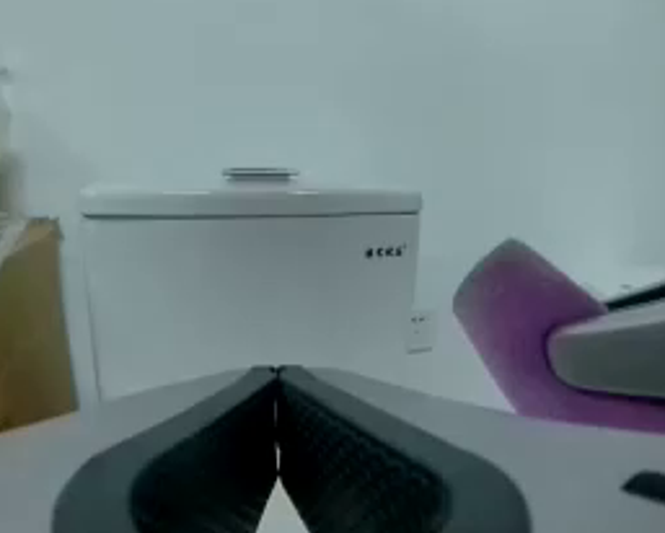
Work out how far the spot at <335, 16> is from the camera's viewpoint.

531 millimeters

How far is the spot at <609, 179> from me, looking through this camera?

784 millimeters

Say whether the spot at <415, 252> sits closer to the lens than the spot at <322, 404> does. Answer yes or no.

no

